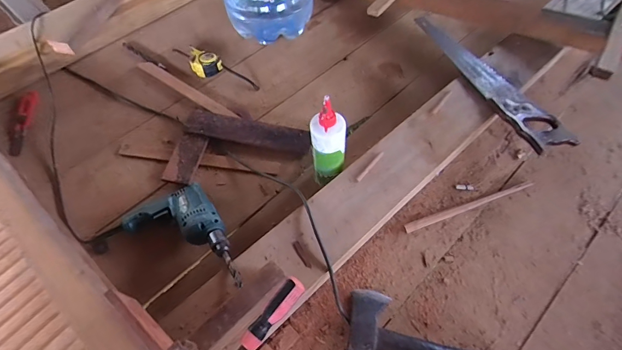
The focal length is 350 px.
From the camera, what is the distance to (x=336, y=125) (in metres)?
0.646

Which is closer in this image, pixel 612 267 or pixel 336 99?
pixel 612 267

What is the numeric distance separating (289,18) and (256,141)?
40.1cm

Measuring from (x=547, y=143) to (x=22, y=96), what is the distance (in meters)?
1.221

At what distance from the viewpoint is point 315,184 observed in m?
0.790

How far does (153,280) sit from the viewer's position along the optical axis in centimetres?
70.8

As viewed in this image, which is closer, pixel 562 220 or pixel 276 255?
pixel 276 255

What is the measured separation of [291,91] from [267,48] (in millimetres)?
160

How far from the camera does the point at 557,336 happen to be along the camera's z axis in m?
0.624

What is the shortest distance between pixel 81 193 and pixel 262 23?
2.045ft

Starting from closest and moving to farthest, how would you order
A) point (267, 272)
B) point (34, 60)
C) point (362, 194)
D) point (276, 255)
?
point (267, 272)
point (276, 255)
point (362, 194)
point (34, 60)

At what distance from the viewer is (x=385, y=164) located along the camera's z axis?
71.2cm

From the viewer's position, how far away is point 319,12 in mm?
1084

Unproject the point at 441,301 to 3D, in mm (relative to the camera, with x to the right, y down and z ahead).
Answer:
(244, 235, 659)

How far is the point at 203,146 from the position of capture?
0.832 meters

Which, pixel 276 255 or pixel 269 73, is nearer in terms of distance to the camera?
pixel 276 255

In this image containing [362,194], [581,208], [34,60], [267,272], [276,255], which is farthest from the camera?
[34,60]

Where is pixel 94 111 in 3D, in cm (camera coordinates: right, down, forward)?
(-54.2, -15.8, 89.4)

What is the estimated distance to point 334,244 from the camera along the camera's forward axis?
62.7cm

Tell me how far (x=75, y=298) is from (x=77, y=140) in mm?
497

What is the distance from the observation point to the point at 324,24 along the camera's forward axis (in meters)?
1.048

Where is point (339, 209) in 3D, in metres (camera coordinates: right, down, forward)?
(0.053, 0.065, 0.658)

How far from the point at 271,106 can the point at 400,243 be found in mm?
466
